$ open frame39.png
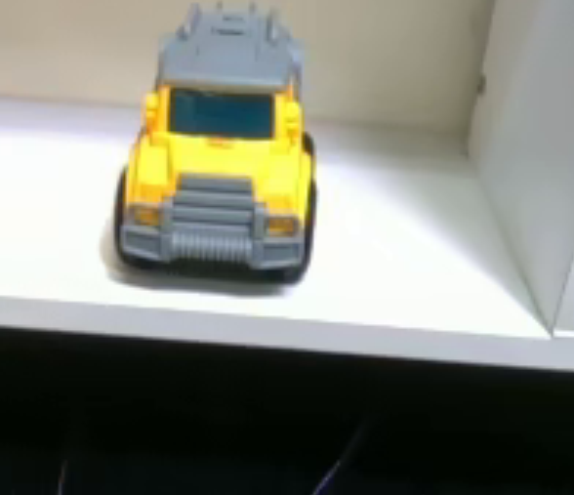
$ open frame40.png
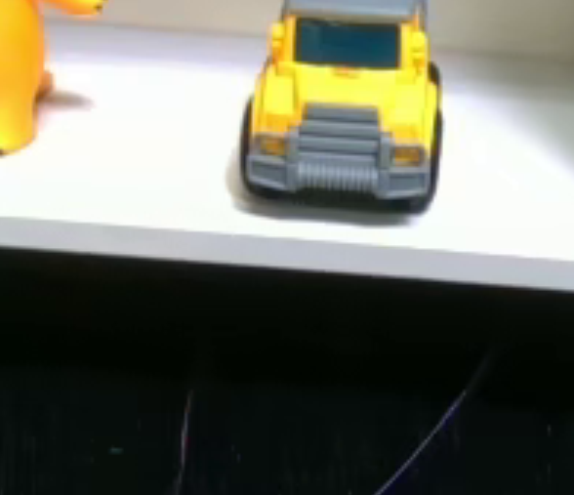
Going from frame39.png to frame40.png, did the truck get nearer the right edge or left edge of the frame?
right edge
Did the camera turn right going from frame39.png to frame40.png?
no
